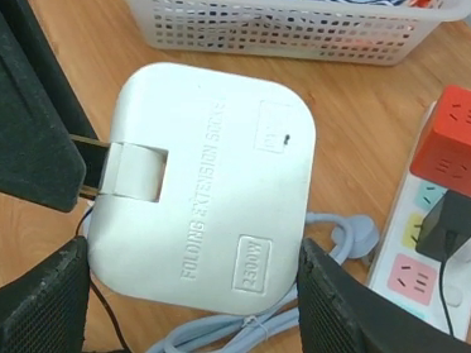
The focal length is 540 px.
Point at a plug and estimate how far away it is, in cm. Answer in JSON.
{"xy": [450, 222], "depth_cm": 39.6}
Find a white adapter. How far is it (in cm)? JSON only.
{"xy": [203, 190], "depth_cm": 14.3}
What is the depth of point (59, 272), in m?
0.116
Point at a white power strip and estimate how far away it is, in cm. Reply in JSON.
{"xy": [404, 271], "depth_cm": 42.6}
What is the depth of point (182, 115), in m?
0.150
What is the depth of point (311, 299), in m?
0.119
